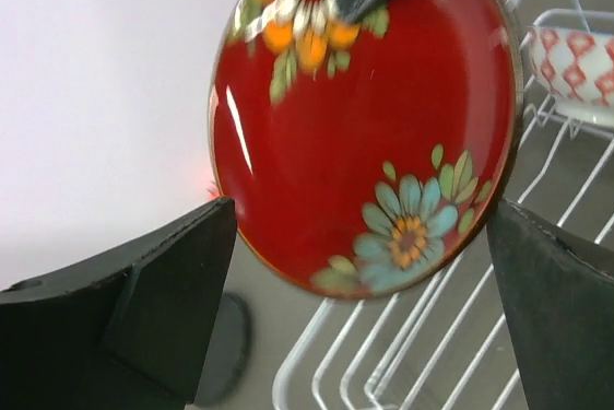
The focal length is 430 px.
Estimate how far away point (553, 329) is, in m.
0.095
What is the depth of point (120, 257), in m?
0.091
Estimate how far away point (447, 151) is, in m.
0.163
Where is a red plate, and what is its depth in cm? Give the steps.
Location: (365, 138)
Endpoints: (329, 295), (386, 6)
Apparent size = √((386 − 329)² + (295 − 6)²) = 295 px
Physical size ≈ 12.3 cm
Distance = focal length × physical size / apparent size = 430 × 12.3 / 295 = 17.9 cm
